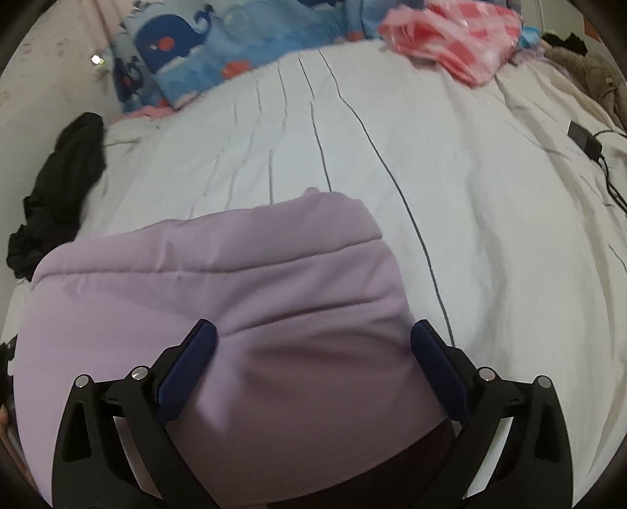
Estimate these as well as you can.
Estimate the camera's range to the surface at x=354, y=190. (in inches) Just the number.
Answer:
7.8
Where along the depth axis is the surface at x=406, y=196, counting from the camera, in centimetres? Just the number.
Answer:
17.4
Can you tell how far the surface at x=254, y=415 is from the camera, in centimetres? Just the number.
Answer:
10.0
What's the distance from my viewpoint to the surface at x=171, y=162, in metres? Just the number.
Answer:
0.420
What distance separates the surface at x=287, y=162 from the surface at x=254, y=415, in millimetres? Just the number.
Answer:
244
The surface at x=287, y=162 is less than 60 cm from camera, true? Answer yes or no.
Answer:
yes
